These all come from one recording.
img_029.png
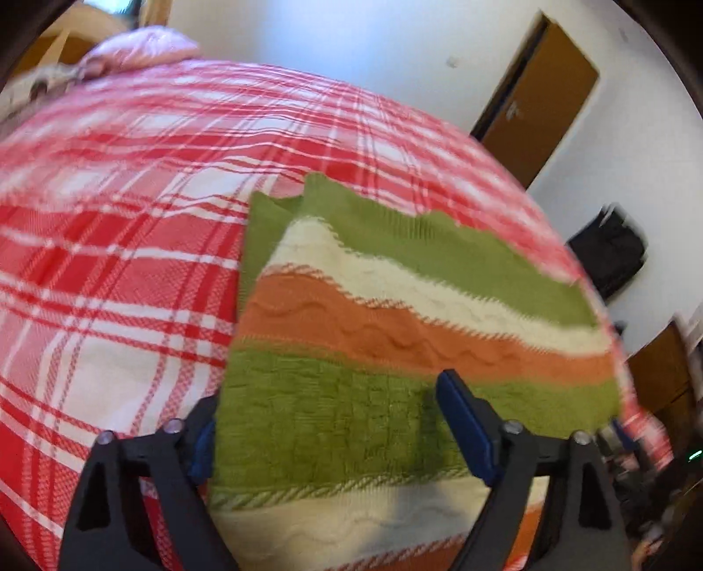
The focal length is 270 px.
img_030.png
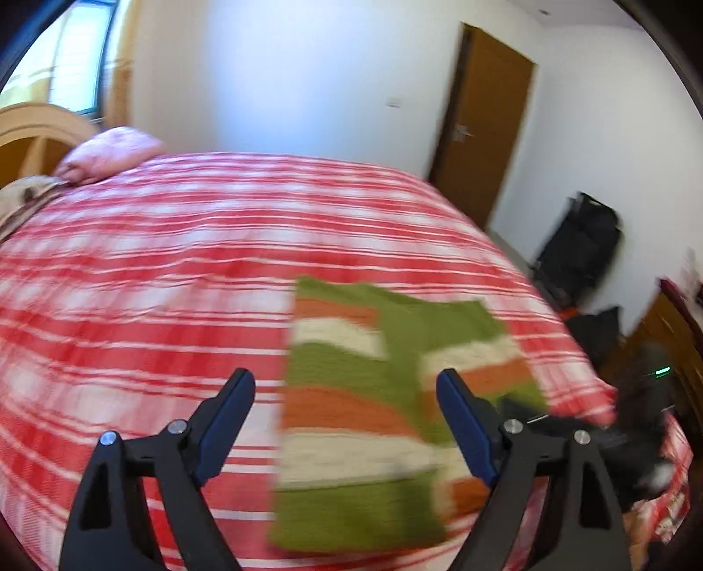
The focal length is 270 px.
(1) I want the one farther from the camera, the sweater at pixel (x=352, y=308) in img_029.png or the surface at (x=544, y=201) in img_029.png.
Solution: The surface at (x=544, y=201) in img_029.png
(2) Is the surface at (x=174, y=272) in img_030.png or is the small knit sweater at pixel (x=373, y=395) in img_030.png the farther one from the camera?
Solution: The surface at (x=174, y=272) in img_030.png
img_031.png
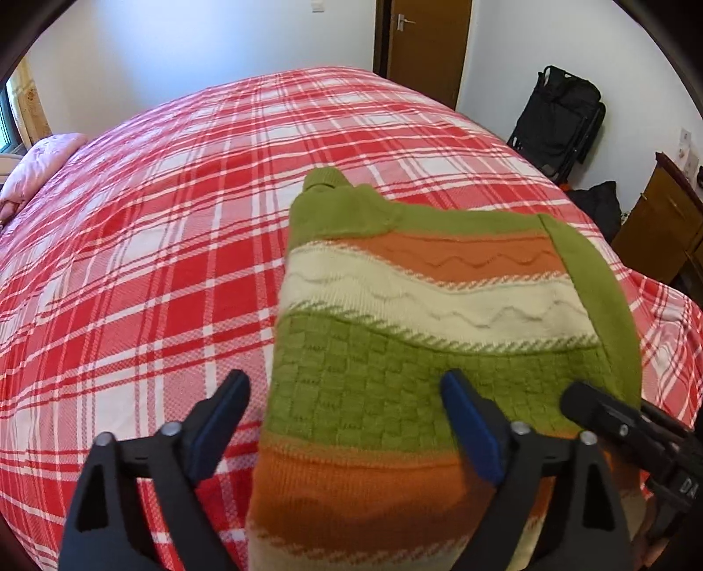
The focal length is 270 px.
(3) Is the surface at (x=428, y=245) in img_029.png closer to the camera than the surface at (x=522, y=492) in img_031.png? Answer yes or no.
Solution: No
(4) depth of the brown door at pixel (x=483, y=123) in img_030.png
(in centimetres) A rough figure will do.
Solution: Approximately 165 cm
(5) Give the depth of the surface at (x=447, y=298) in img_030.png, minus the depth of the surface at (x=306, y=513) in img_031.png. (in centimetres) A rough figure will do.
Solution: 31 cm
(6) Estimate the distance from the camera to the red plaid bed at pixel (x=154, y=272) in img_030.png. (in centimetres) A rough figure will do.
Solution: Approximately 32 cm
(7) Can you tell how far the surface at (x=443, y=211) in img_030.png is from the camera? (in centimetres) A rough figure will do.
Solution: Approximately 73 cm
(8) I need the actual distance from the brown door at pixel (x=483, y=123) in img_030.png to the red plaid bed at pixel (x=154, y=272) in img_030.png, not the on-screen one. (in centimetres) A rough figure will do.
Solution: Approximately 241 cm
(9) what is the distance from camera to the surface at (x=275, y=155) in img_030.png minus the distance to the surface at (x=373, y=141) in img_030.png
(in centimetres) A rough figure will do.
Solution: Approximately -76 cm
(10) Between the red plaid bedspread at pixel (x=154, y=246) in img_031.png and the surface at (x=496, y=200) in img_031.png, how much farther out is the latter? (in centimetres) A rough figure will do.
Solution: Approximately 4 cm
